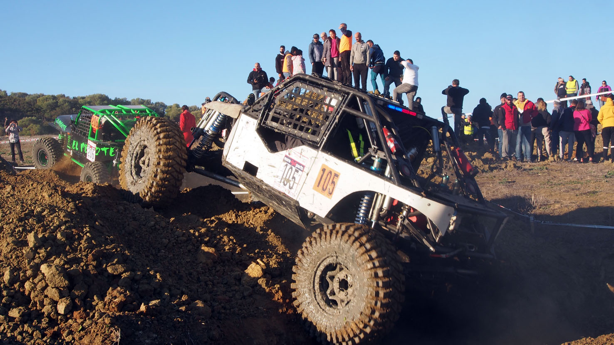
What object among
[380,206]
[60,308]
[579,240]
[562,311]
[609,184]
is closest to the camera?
[60,308]

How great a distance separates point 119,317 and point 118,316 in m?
0.02

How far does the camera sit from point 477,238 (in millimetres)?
5293

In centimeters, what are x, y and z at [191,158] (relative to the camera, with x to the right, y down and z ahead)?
(-170, -20, 729)

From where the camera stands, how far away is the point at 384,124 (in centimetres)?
571

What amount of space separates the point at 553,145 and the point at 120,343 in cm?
1257

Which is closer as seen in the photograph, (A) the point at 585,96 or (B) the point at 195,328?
(B) the point at 195,328

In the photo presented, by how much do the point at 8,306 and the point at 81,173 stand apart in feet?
22.2

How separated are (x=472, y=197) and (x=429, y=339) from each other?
191 centimetres

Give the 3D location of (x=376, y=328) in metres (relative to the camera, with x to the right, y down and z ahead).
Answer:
(0.59, 1.33, 4.21)

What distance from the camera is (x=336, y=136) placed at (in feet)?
19.5

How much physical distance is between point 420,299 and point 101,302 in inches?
123

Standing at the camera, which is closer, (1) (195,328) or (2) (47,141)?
(1) (195,328)

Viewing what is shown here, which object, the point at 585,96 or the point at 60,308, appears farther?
the point at 585,96

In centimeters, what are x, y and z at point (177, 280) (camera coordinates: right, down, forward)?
(-131, 110, 501)

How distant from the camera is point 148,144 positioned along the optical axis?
700 cm

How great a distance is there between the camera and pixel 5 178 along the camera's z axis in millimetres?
8250

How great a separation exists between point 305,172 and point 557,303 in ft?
11.1

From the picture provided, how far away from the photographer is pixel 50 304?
415 cm

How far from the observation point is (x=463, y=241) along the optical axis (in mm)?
5258

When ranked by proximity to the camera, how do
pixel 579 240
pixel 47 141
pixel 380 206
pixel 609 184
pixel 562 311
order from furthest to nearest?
1. pixel 47 141
2. pixel 609 184
3. pixel 579 240
4. pixel 562 311
5. pixel 380 206

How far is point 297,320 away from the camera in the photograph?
4.95m

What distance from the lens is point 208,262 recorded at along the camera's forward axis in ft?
18.0
